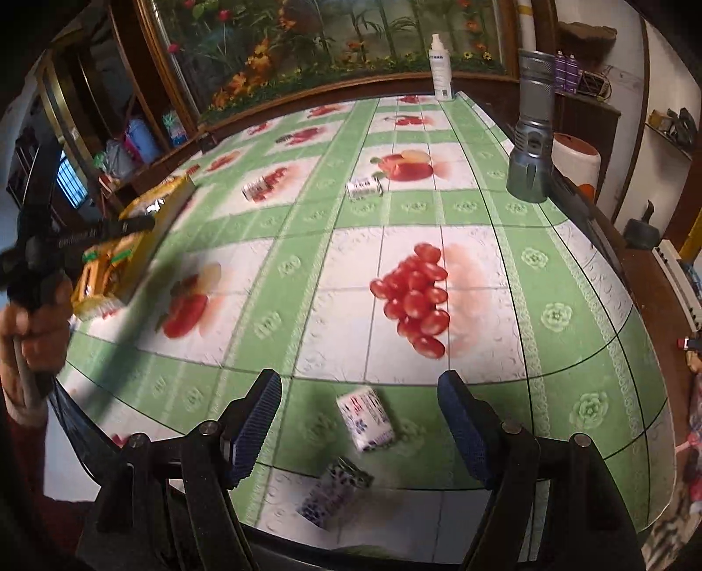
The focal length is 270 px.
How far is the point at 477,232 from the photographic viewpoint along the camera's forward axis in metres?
0.20

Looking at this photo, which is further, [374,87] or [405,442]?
[374,87]

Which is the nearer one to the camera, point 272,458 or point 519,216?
point 272,458

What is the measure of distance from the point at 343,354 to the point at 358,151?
0.30 meters

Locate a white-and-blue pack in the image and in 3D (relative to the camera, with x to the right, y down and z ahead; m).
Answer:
(365, 416), at (0.003, 0.057, 0.127)

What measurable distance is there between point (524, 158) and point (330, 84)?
1.30 m

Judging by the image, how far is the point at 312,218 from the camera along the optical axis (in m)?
0.26

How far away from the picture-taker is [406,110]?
17.44 inches

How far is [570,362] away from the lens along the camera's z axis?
11.8 centimetres

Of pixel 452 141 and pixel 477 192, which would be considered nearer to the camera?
pixel 477 192

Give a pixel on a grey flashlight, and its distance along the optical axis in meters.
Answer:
[533,127], 0.161 meters

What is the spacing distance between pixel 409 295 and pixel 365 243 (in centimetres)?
6.5

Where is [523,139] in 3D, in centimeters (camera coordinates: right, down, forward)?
(14.9, -14.7, 17.7)

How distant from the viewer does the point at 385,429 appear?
0.400ft

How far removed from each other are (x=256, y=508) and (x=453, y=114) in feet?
1.99

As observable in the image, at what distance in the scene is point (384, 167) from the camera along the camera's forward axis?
0.30 m

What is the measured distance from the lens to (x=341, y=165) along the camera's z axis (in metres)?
0.33

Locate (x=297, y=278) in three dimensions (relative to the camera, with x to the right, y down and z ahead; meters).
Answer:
(-0.049, -0.020, 0.214)

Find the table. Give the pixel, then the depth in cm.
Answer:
[549, 316], 14.2 cm

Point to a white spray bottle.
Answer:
[440, 67]

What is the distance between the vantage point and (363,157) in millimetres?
324
